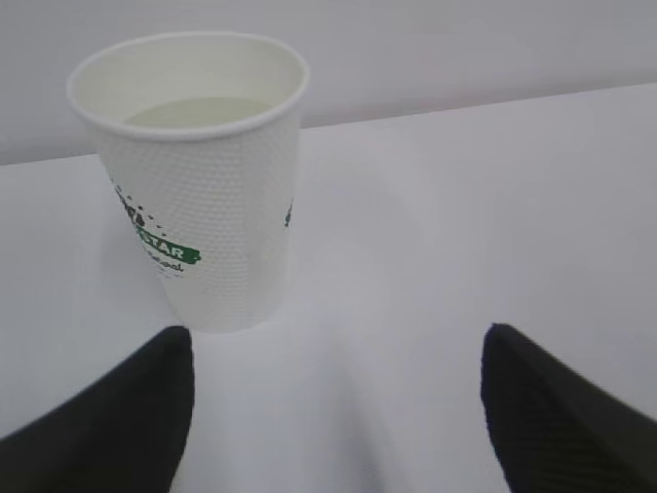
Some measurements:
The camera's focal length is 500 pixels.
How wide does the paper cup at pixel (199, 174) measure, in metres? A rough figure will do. around 0.07 metres
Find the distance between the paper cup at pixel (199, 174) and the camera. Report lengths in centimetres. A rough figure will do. around 17 centimetres
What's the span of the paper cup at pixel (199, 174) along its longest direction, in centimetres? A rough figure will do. around 12 centimetres
